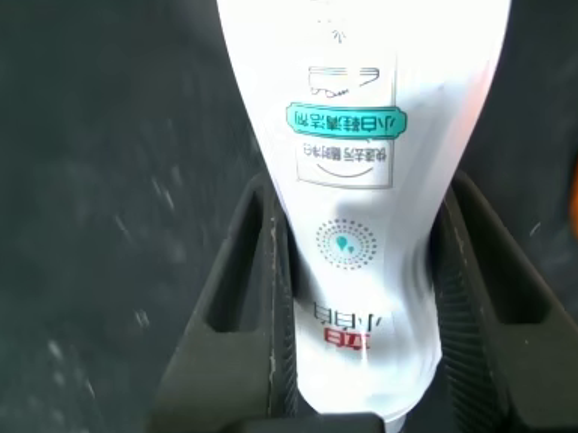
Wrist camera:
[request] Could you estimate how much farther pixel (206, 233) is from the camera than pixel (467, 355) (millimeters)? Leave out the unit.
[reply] 129
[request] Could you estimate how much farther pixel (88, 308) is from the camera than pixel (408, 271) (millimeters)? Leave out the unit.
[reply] 129
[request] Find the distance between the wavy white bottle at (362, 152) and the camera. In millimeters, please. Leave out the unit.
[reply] 80
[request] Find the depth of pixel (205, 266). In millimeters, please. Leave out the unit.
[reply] 220
